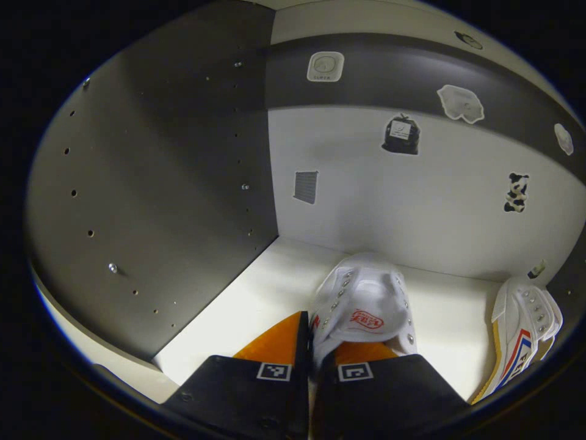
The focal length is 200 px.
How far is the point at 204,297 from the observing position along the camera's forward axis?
0.588 feet

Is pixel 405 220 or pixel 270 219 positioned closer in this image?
pixel 405 220

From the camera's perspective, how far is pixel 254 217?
0.764 feet

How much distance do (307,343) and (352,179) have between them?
0.550 feet

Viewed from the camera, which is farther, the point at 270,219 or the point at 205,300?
the point at 270,219

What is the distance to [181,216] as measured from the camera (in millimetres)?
142

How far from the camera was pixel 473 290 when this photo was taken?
154 mm

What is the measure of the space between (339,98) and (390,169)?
92mm

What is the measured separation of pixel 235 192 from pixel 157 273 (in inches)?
4.62

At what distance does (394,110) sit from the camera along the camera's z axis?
0.13 m

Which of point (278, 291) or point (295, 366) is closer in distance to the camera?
point (295, 366)

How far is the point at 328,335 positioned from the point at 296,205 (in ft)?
0.58

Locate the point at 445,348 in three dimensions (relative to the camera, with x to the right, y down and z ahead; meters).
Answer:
(0.142, 0.144, 0.104)

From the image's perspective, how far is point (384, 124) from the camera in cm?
14.1

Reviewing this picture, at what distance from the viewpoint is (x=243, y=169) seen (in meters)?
0.19

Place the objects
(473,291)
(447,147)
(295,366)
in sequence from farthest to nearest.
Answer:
1. (473,291)
2. (447,147)
3. (295,366)

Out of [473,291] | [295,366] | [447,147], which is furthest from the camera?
[473,291]

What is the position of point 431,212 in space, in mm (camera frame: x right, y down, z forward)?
(138, -9, 160)

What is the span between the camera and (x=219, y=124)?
0.15m

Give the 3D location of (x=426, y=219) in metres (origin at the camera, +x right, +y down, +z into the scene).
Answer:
(0.136, -0.001, 0.167)

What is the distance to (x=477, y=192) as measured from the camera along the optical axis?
4.80 inches

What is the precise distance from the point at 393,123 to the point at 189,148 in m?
0.17

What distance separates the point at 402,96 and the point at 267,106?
142mm
